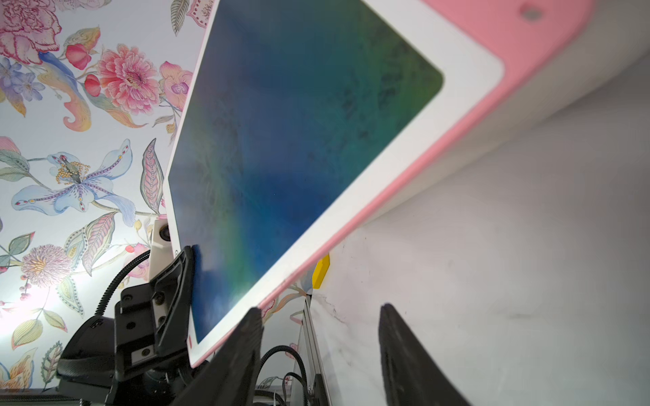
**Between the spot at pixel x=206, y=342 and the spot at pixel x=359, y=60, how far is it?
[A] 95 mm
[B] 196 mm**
B

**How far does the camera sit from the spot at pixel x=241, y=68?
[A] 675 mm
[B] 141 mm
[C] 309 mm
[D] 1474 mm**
B

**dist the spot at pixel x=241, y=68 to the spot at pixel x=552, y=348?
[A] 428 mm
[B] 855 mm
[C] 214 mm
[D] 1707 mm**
C

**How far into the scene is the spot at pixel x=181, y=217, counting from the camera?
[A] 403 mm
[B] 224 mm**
B

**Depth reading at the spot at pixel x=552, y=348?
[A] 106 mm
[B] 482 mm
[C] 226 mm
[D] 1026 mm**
A

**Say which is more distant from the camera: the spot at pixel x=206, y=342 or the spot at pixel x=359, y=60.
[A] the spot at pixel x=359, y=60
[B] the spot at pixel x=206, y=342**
B

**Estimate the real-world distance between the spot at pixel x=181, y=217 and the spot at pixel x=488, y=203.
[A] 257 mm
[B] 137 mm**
A

